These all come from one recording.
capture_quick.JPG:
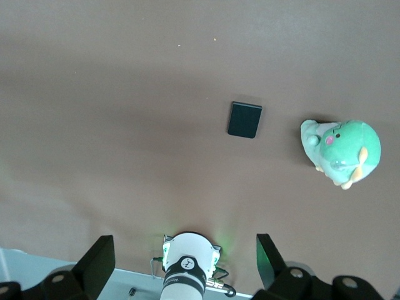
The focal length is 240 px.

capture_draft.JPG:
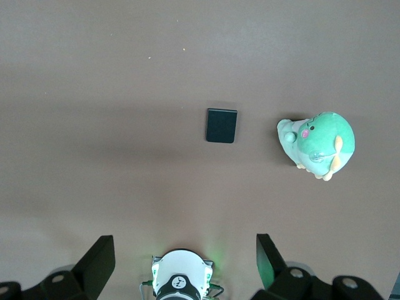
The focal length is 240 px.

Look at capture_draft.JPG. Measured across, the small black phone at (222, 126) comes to 0.073 metres.
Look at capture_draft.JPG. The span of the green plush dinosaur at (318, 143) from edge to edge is 0.156 metres.
